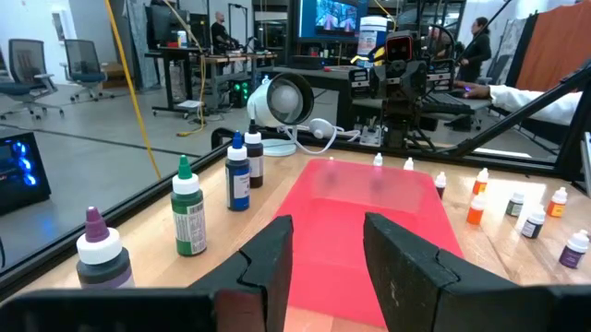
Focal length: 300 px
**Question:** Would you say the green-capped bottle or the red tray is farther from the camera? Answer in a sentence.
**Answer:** Comparing the red tray and the green-capped bottle, the more distant object is the red tray.

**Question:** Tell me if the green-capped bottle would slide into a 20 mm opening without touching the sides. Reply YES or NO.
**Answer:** NO.

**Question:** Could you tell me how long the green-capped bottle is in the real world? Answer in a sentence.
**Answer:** The longest measurement of the green-capped bottle is around 117 mm.

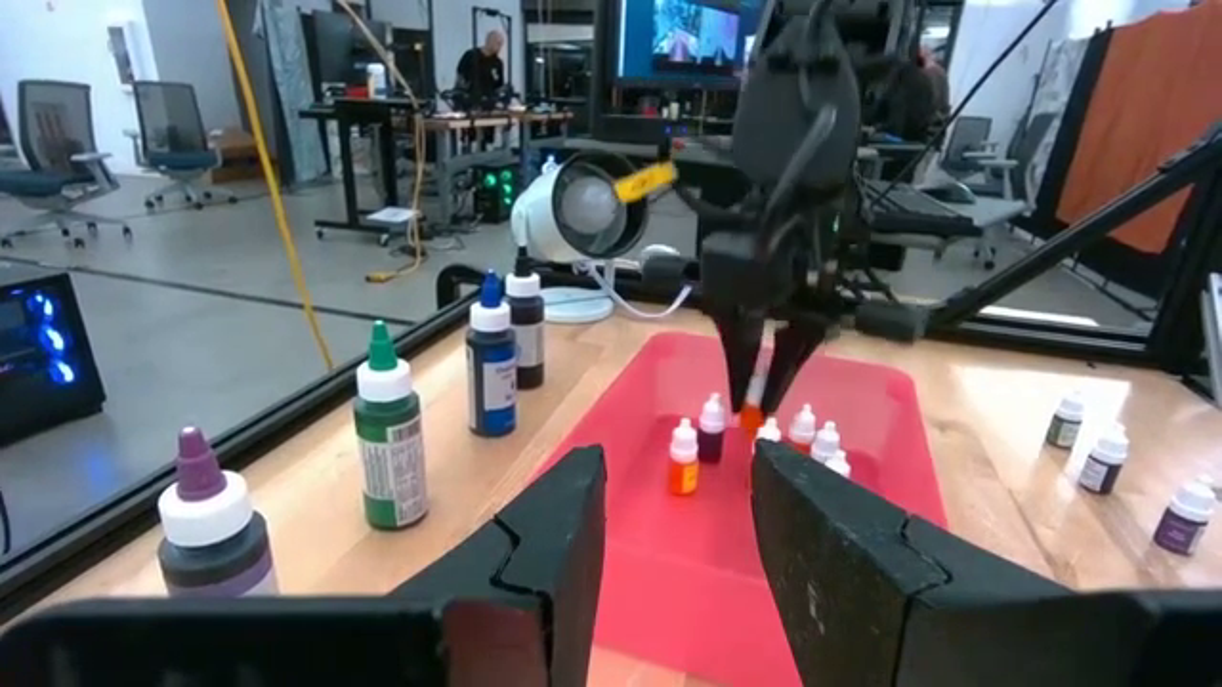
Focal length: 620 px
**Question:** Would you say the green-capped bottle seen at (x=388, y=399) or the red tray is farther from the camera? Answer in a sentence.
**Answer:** Comparing the red tray and the green-capped bottle seen at (x=388, y=399), the more distant object is the green-capped bottle.

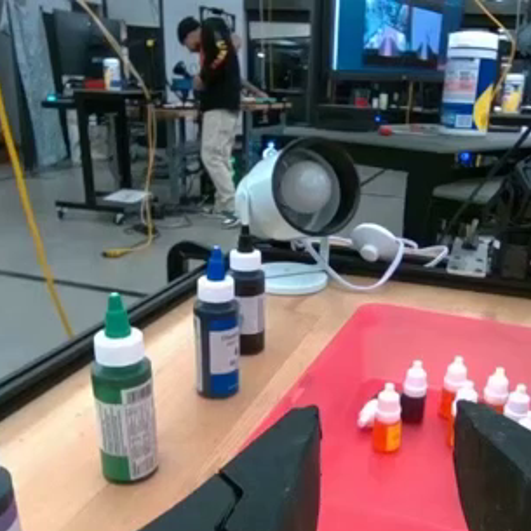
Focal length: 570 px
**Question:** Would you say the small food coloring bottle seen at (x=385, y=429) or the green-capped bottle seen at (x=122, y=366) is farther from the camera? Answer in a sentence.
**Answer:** Comparing the green-capped bottle seen at (x=122, y=366) and the small food coloring bottle seen at (x=385, y=429), the more distant object is the small food coloring bottle.

